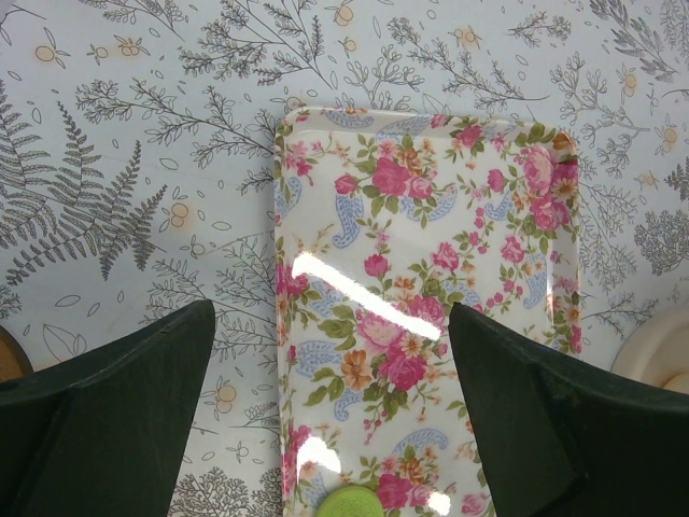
Please provide the x, y, z coordinates, in cm, of the green disc in a frame centered at the closed fingertips of the gripper and aligned with the camera (x forward, y left, z up). 10.8, -1.0, -12.8
